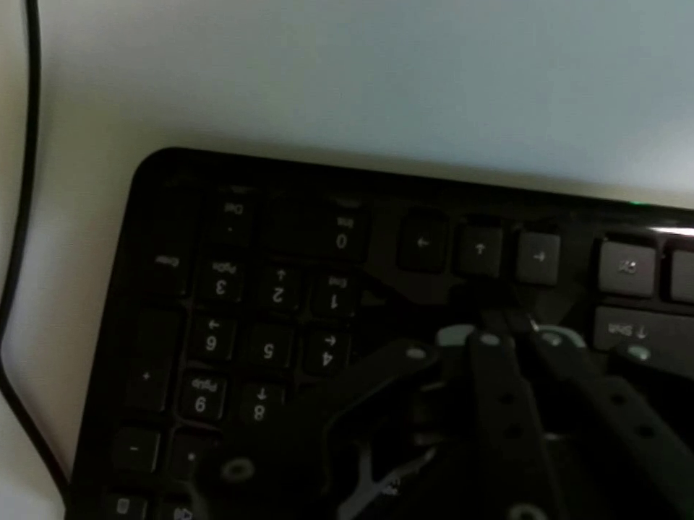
| camera-to-point at (74, 352) distance | 20 centimetres |
| depth reading for the point at (306, 422) | 10 centimetres |
| the point at (644, 196) camera distance | 18 centimetres |
| Distance (the point at (9, 295), the point at (644, 196)) | 23 centimetres |
| range to the point at (638, 54) | 19 centimetres |
